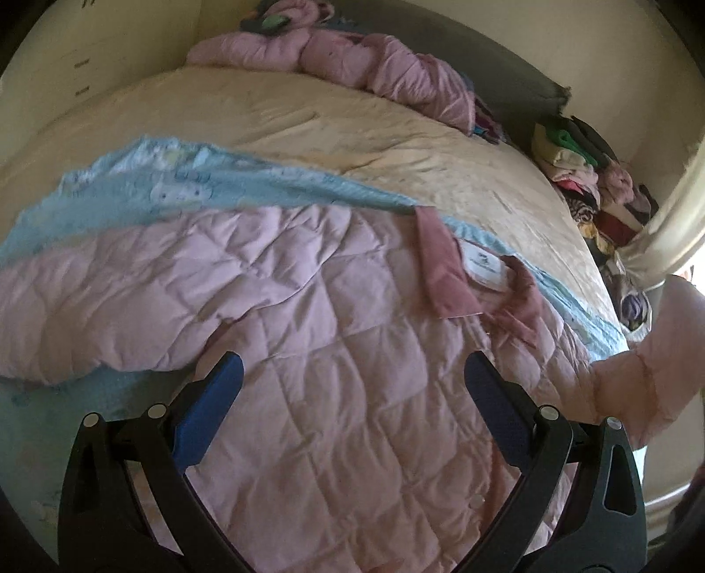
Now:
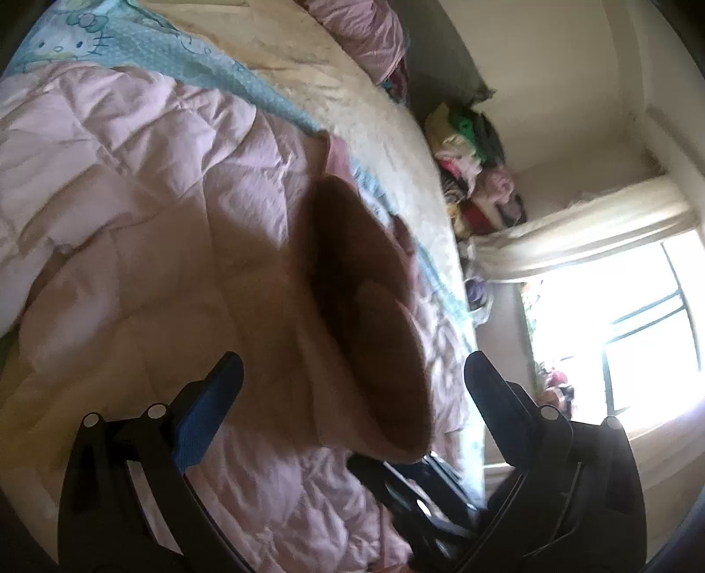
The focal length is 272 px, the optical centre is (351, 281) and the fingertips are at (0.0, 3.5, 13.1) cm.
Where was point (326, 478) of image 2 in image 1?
[428, 493]
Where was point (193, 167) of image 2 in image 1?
[310, 264]
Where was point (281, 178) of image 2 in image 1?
[382, 256]
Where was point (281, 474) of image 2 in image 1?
[379, 476]
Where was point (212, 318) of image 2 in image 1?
[339, 367]
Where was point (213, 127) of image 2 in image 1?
[318, 234]
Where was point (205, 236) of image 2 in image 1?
[328, 309]
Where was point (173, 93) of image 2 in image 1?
[282, 218]
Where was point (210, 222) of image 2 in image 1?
[330, 299]
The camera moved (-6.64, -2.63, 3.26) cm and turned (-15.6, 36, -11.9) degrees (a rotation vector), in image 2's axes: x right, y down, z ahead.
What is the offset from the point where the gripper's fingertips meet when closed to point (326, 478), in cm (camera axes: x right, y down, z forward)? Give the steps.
Same point in image 1: (428, 493)
Lens distortion: too large to triangulate
Depth ≈ 15.4 cm
Right of the camera ≈ -1.8 cm
Down from the camera ≈ 14.0 cm
From the fingertips = (right, down, depth) - fingertips = (-1.8, 14.0, 15.4) - (0.0, 3.5, 13.1) = (-1.8, 10.5, 2.3) cm
Between the fingers? no
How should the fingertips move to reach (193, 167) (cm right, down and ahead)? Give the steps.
Same point in image 1: (310, 264)
Lens distortion: too large to triangulate
Depth ≈ 13.4 cm
Right of the camera ≈ -9.6 cm
Down from the camera ≈ -6.9 cm
From the fingertips = (right, down, depth) - fingertips = (-9.6, -6.9, 13.4) - (0.0, 3.5, 13.1) = (-9.6, -10.4, 0.3) cm
Between the fingers? no
